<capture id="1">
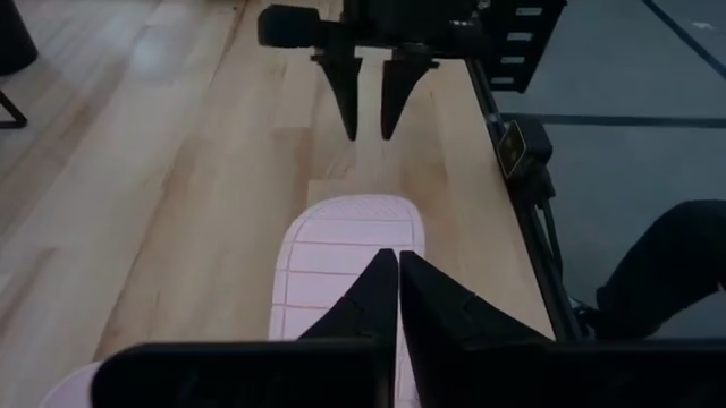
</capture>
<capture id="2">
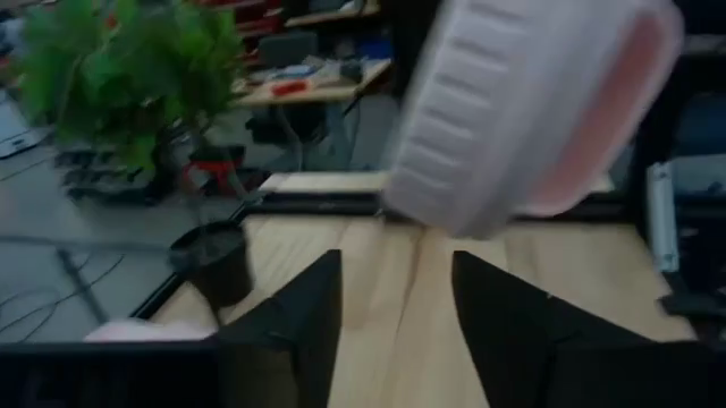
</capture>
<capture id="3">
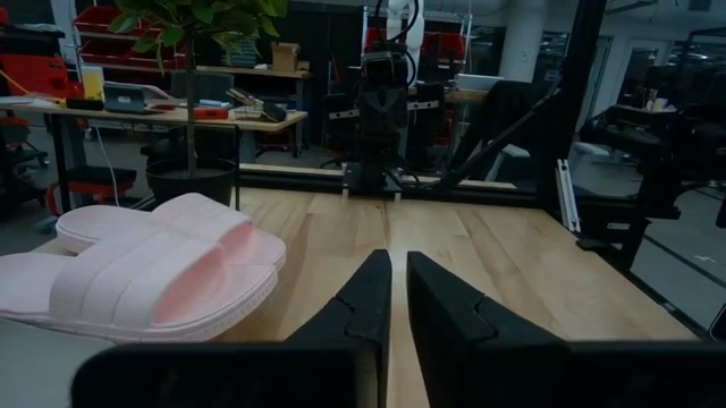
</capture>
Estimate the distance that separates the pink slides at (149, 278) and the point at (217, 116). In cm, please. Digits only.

206.8

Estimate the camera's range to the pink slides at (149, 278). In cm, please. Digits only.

24.9

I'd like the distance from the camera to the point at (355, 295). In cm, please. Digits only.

7.5

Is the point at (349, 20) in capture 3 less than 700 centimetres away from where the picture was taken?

yes

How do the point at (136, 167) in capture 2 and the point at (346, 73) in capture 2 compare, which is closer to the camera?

point at (136, 167) in capture 2

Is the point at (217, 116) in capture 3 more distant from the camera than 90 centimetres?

yes

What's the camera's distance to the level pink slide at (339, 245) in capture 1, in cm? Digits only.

25.7

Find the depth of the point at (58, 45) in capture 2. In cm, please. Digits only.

32.5

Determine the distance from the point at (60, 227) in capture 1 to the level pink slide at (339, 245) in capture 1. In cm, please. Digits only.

26.7

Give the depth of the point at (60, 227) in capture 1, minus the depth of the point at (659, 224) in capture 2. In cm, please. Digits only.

-20.1

